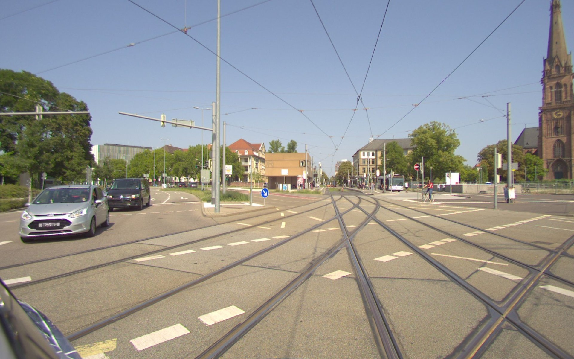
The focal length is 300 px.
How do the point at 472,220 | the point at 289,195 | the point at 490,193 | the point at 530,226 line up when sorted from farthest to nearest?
the point at 490,193
the point at 289,195
the point at 472,220
the point at 530,226

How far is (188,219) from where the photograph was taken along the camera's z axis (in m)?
14.2

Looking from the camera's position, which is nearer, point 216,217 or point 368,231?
point 368,231

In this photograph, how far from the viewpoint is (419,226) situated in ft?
36.7

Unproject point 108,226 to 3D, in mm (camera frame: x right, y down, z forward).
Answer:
(-6724, 1803, 11512)

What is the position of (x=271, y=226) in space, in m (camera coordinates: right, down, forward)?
(-0.42, 1.79, 11.32)

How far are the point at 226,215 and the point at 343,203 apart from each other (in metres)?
14.6

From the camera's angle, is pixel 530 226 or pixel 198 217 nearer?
pixel 530 226

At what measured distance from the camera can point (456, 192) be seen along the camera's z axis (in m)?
48.8

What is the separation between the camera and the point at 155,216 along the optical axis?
1647cm

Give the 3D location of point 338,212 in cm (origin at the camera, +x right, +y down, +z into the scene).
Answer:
(324, 193, 1721)

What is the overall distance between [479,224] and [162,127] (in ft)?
62.5

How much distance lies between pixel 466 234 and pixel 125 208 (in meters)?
17.4

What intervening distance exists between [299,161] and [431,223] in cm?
5042

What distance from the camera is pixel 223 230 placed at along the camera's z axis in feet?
33.3

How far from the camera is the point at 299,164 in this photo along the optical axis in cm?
6198

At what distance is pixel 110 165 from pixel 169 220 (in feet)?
163

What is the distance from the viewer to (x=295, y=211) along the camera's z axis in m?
18.2

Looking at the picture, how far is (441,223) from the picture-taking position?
39.7 feet

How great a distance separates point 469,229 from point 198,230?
9.43 metres

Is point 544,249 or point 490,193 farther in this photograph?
point 490,193

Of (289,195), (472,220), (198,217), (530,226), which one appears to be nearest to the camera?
(530,226)

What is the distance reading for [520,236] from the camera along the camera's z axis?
8975 millimetres
